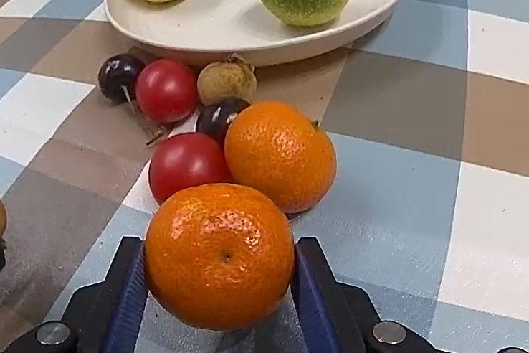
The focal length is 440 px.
Query: Viewing this photo on a small screen that starts at the top and scrolls down, which of the dark round fruit at column 120, row 72 or the orange at column 219, row 247 comes into view first?
a: the orange
b: the dark round fruit
Result: b
Query: If the camera were focused on the orange at column 219, row 247, would switching to the dark round fruit at column 120, row 72 mean focusing farther away?
a: yes
b: no
Result: a
Query: If this picture were rotated 180 degrees, would the dark round fruit at column 120, row 72 end up to the right or left of the orange at column 219, row 247?
a: left
b: right
Result: b
Query: If the camera were pointing due south, would the orange at column 219, row 247 be east or west of the dark round fruit at column 120, row 72?
a: east
b: west
Result: b
